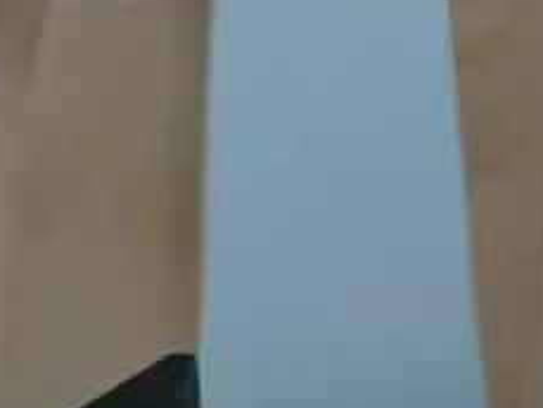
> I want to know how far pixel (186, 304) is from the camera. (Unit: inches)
About 6.0 inches.
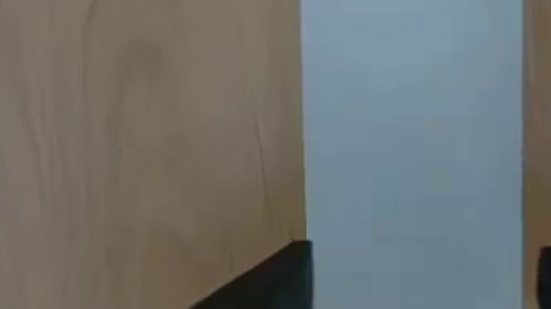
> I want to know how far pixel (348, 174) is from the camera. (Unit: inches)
About 4.9 inches.
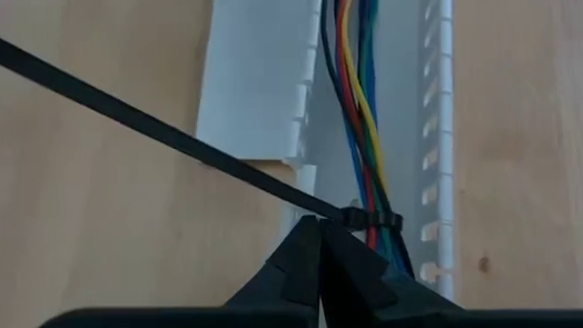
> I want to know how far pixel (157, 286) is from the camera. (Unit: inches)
About 6.3 inches.
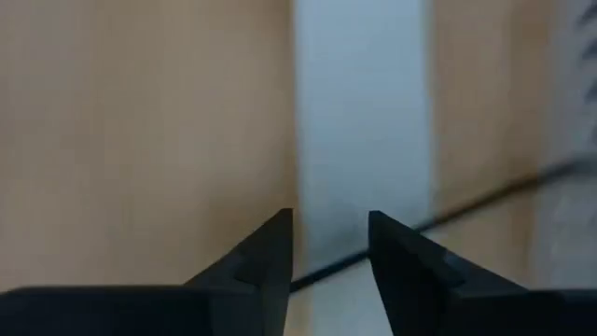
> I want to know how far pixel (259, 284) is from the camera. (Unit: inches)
About 2.5 inches.
